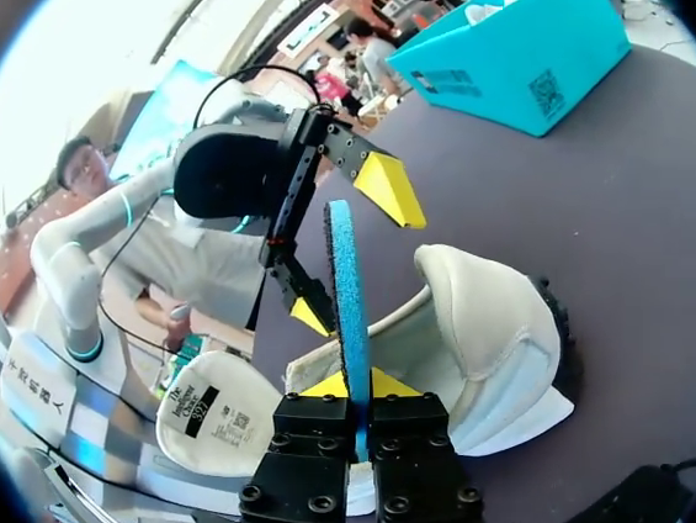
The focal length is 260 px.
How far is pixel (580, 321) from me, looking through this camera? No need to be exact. Maybe 4 in.
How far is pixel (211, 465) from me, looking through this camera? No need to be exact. Maybe 4 in.
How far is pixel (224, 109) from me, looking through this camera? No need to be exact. Maybe 8 in.
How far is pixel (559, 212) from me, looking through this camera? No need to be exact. Maybe 6 in.
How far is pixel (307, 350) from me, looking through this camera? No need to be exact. Maybe 14 in.
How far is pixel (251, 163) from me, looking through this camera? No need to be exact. Maybe 7 in.
